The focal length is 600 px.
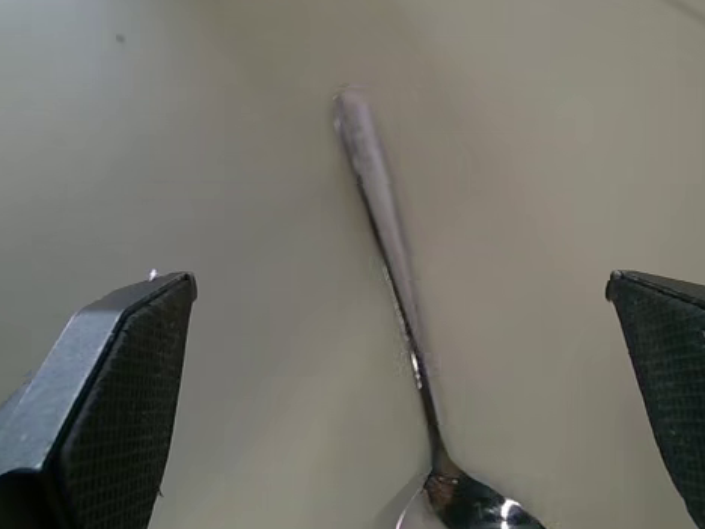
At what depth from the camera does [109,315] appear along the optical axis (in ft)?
0.24

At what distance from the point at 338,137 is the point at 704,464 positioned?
149mm

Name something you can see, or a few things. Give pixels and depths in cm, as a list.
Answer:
- spoon [398,270]: 17.9 cm

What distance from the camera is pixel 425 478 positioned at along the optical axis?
0.15 meters

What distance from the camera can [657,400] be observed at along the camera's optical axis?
3.68 inches

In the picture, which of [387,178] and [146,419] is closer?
[146,419]

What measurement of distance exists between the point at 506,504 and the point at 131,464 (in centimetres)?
10.2

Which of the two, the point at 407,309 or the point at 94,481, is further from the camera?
the point at 407,309

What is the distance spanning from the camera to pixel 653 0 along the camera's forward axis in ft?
0.92

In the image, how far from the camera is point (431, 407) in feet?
0.52

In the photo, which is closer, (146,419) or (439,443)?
(146,419)

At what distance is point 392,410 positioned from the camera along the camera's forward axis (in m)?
0.16

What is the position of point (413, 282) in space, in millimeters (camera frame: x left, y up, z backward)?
(-18, -5, -177)

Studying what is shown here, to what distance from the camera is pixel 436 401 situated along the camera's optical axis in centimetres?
15.9

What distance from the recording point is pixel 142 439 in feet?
0.25

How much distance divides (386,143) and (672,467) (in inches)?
5.48

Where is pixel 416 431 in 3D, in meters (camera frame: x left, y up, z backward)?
(-0.016, -0.043, -0.154)
